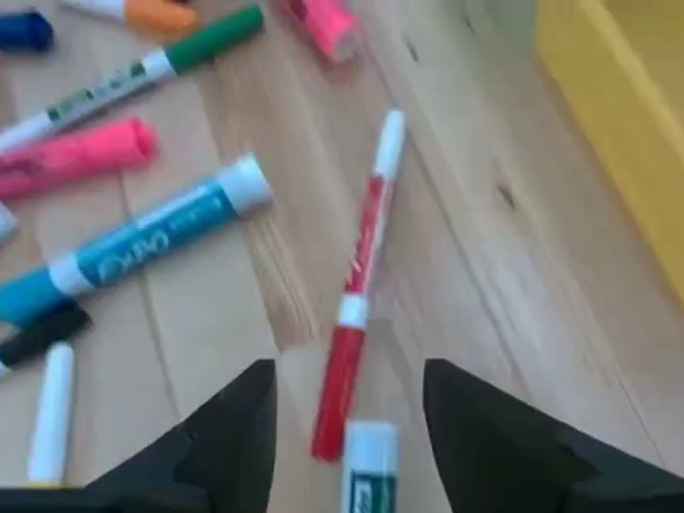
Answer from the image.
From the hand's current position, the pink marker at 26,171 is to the left.
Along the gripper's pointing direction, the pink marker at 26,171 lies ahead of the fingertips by 0.13 m.
